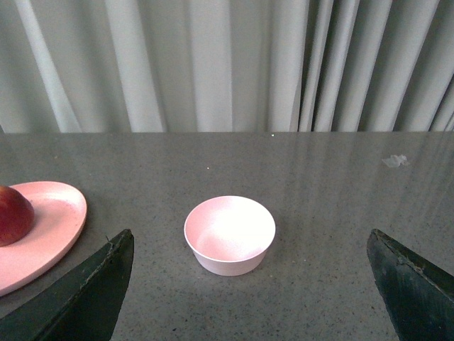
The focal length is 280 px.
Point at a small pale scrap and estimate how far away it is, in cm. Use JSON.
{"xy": [395, 160], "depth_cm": 60.7}
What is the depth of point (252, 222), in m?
0.425
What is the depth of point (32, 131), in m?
0.754
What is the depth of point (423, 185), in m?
0.532
